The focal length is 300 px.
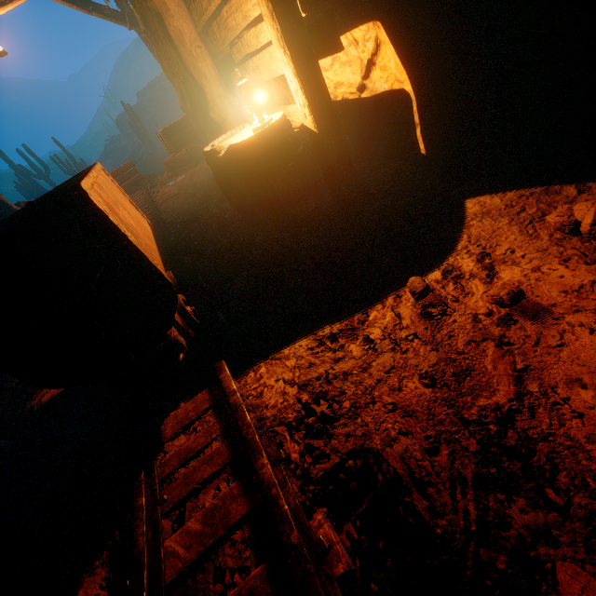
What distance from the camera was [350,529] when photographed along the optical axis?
123 cm

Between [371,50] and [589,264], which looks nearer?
[589,264]

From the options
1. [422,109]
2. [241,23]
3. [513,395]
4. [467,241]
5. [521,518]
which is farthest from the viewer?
[241,23]

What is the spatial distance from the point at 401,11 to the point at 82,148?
80497mm

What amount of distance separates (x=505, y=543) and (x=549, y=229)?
1815mm

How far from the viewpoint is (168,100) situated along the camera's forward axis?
101 feet

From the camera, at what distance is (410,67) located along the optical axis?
238 cm

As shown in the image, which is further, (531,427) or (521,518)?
(531,427)

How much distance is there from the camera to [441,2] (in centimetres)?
183

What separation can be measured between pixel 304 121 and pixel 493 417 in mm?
2669

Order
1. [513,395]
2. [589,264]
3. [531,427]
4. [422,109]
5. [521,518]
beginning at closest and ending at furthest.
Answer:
[521,518], [531,427], [513,395], [589,264], [422,109]

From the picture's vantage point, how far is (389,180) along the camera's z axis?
10.9 feet

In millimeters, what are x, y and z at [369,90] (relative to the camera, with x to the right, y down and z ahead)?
(752, -2186, 3145)

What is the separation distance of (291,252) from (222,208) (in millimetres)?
2064

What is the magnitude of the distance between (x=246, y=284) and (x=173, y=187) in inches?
231

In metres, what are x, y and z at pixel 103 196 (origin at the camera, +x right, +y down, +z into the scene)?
(-1.18, -0.62, 1.82)

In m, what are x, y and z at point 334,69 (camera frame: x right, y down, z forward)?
(0.38, -2.39, 3.11)

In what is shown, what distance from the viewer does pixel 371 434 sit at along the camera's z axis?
1.42m

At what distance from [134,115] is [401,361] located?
86.4ft

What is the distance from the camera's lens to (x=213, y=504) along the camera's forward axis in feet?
5.12

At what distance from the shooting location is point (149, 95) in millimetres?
32406

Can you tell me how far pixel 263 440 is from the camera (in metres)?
1.68

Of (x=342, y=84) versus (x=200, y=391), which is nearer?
(x=200, y=391)
